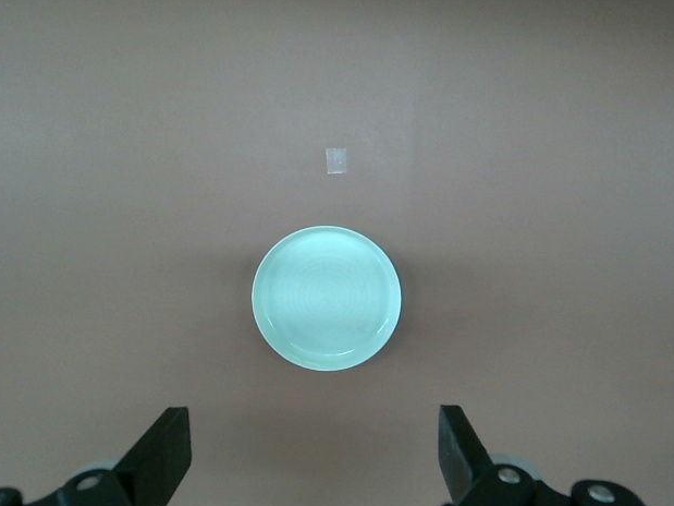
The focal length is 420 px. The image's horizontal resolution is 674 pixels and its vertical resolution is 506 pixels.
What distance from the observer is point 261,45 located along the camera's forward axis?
0.49 metres

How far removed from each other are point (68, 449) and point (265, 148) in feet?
1.63

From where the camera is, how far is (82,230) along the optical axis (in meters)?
0.53

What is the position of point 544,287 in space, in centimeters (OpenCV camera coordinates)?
(26.4, 4.4, 53.0)

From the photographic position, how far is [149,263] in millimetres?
538

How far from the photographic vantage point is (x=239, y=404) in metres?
0.57

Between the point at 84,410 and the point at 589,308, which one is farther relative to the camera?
the point at 84,410

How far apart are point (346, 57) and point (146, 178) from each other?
28.1 cm

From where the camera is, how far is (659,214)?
20.08 inches

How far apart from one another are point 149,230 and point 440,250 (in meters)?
0.36

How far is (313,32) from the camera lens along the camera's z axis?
48.4 cm

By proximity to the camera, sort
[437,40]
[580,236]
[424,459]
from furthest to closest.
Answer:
[424,459]
[580,236]
[437,40]

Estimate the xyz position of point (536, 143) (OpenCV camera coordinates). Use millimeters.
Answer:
(237, -130, 498)

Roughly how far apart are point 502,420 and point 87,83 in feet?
2.21

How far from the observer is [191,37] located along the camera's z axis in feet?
1.60

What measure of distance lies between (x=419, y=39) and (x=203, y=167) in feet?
0.97

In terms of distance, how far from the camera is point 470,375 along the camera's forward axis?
1.811ft

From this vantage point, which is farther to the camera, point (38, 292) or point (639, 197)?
point (38, 292)

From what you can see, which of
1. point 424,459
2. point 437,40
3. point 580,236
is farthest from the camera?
point 424,459

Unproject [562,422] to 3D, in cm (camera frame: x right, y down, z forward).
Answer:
(30.2, 22.7, 55.6)

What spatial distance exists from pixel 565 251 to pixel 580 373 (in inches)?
6.55

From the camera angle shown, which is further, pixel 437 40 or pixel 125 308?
pixel 125 308

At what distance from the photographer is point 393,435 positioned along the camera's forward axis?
565 mm
